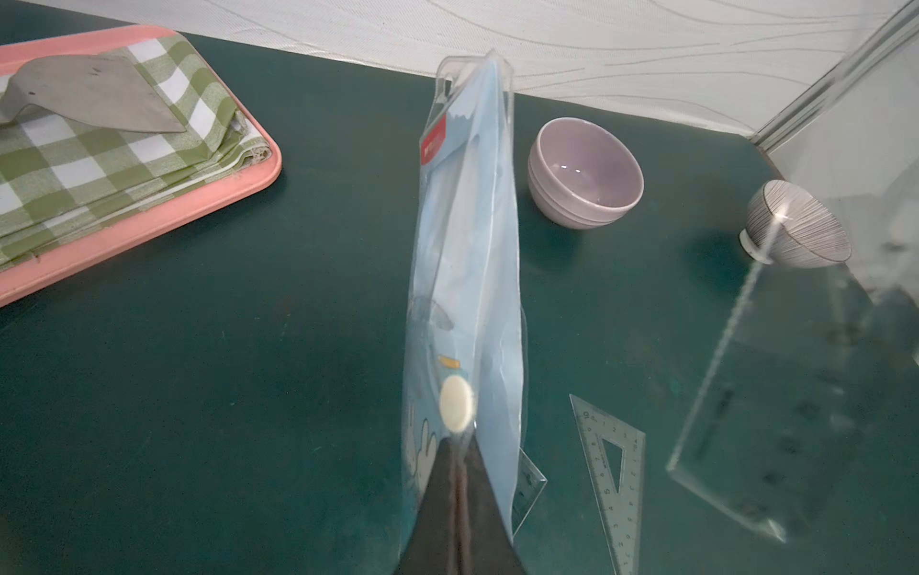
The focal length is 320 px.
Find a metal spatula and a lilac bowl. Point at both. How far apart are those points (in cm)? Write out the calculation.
Metal spatula: at (91, 88), depth ≈ 24.9 cm
Lilac bowl: at (585, 172), depth ≈ 34.7 cm
Offset across the image ≈ 42.5 cm
Depth offset = 34.7 - 24.9 = 9.8 cm
Straight-line distance = √(offset across the image² + depth offset²) = √(42.5² + 9.8²) = 43.6 cm
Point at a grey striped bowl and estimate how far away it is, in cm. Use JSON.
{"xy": [821, 234], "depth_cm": 38.8}
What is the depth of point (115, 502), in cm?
16.9
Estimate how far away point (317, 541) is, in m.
0.183
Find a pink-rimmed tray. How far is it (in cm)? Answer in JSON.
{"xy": [106, 242], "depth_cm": 21.7}
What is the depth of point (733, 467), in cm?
26.8
